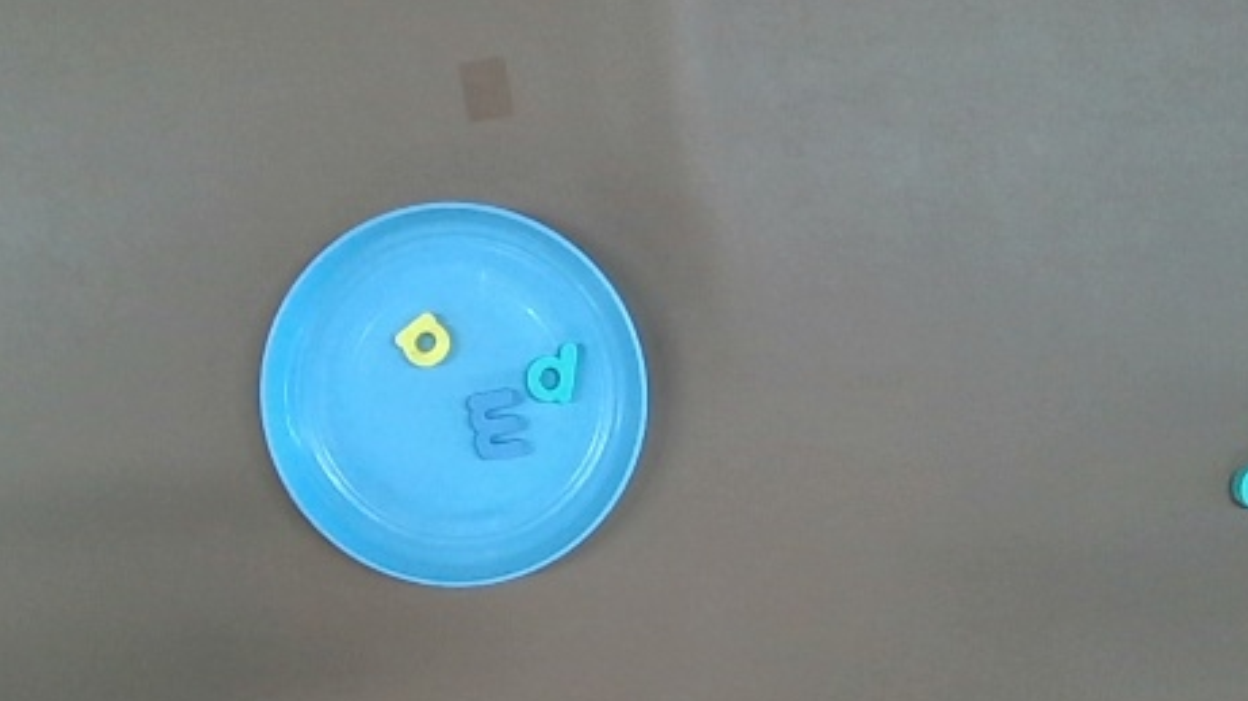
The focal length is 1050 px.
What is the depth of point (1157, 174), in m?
0.54
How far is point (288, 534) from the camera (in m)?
0.57
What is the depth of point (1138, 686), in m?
0.58
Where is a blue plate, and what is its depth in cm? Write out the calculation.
Pixel: (458, 442)
Edge pixels: (261, 395), (645, 395)
Size in pixels = 645 - 261 = 384 px
True size: about 19.6 cm
Depth = focal length * true size / size in pixels = 1050 * 19.6 / 384 = 53.6 cm
